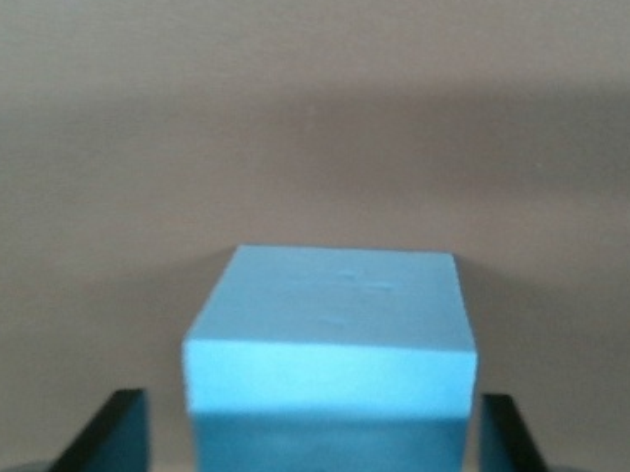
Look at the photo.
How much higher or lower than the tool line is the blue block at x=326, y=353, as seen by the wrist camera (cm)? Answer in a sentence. Looking through the wrist camera, the vertical separation between the gripper's forward line and the blue block is 2.7 cm up.
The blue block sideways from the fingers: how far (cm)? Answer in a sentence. The side offset from the fingertips to the blue block works out to 0.3 cm right.
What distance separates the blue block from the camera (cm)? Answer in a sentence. The camera's distance to the blue block comes out to 13.4 cm.
